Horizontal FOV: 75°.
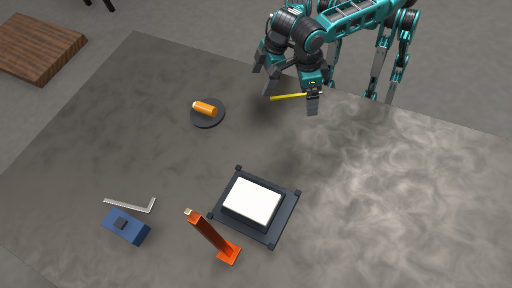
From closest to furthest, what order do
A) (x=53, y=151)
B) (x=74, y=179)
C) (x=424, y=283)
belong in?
(x=424, y=283) → (x=74, y=179) → (x=53, y=151)

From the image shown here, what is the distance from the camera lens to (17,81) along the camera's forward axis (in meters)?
2.701

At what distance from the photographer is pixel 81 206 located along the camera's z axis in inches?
40.47

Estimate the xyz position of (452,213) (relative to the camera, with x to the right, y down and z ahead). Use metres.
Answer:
(0.493, 0.174, 0.844)

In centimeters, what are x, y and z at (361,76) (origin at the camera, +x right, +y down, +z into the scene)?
(68.1, -43.6, 217.2)

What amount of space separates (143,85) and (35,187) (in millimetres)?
492

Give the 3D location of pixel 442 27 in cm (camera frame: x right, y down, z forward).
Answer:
(125.9, -78.6, 227.1)

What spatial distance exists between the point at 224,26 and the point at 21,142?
5.544 ft

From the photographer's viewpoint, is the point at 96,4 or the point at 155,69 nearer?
the point at 155,69

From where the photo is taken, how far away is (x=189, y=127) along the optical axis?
1.115 metres

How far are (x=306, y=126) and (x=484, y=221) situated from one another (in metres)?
0.520

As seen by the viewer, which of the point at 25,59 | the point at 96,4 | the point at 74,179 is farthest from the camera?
the point at 96,4

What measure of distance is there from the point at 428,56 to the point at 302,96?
1.492 m

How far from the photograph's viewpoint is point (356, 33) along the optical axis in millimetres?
2370

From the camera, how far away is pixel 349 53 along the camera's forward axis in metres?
2.287

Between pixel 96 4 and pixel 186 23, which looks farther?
pixel 96 4

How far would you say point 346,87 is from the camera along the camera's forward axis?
214.7 cm

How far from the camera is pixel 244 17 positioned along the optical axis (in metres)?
2.650

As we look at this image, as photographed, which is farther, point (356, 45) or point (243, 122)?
point (356, 45)

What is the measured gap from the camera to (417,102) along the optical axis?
2.007 m

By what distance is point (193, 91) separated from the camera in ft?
3.914

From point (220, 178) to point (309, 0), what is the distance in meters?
0.651

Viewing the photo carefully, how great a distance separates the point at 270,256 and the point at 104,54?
95.97 inches
